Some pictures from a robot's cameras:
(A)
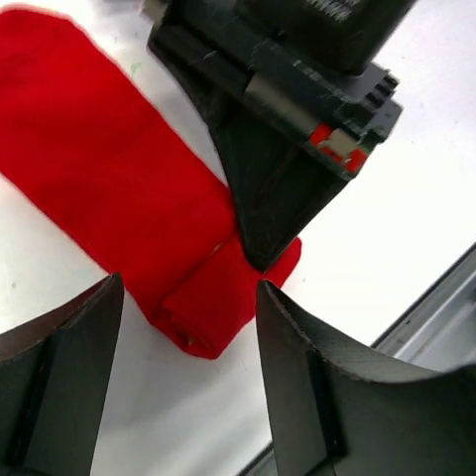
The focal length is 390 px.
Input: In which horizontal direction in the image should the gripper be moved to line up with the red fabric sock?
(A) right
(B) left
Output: B
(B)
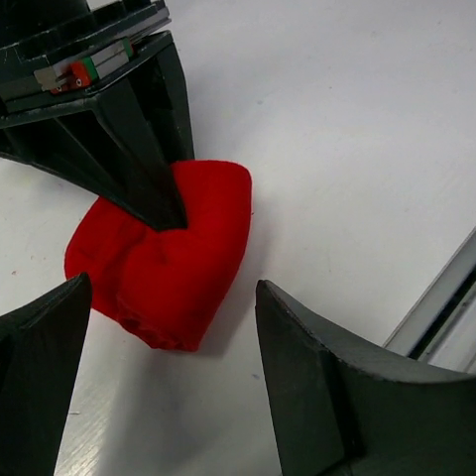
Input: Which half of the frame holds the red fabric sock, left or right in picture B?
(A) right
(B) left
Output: B
